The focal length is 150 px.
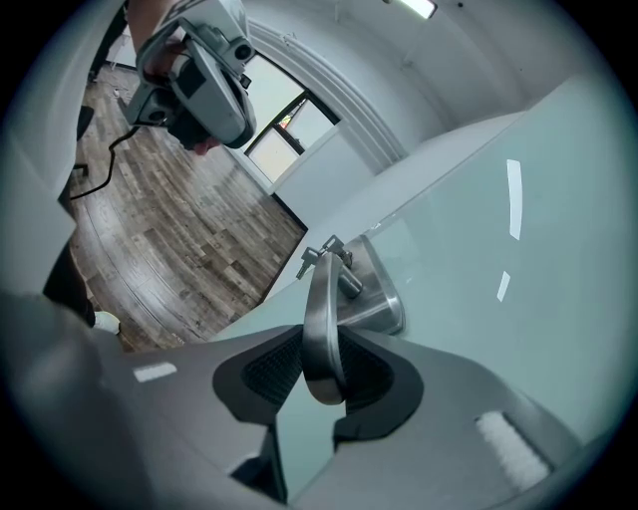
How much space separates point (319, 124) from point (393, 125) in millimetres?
1109

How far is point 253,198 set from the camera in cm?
200.2

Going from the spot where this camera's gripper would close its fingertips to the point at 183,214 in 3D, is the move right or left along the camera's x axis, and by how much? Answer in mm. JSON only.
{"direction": "left", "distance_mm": 1175}

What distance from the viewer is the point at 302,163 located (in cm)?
206.8

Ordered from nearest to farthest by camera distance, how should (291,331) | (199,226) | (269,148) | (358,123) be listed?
1. (291,331)
2. (199,226)
3. (358,123)
4. (269,148)

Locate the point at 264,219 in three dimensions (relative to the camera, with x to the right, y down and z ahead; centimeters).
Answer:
(-76.1, -43.8, 196.4)

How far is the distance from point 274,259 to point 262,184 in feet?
4.52

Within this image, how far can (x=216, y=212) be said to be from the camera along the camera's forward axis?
1352 millimetres

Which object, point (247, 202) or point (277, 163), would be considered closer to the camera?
point (247, 202)

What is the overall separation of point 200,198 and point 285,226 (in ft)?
4.12

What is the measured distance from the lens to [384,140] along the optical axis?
65.82 inches

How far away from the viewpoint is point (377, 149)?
1.80 m

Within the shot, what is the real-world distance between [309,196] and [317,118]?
130.4 centimetres

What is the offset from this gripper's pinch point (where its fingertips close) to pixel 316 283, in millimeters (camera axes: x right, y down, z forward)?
(4, -27, 12)

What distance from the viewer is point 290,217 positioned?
2585mm

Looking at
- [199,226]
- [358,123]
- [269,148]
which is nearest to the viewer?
[199,226]

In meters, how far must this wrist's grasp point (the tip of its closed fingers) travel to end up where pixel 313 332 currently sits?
0.01

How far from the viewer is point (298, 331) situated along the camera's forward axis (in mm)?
97

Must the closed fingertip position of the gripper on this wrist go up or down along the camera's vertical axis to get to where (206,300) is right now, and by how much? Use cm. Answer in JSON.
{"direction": "down", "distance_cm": 30.0}

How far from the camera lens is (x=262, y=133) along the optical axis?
2063 millimetres

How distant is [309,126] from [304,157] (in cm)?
60.7

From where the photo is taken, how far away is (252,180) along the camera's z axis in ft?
7.26

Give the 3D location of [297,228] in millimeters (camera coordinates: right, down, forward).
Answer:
(-397, -402, 2591)

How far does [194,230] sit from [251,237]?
62.2 centimetres

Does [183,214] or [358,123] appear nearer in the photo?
[183,214]

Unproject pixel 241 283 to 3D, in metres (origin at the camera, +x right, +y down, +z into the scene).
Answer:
(-0.690, 0.281, 1.219)

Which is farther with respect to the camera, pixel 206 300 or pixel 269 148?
pixel 269 148
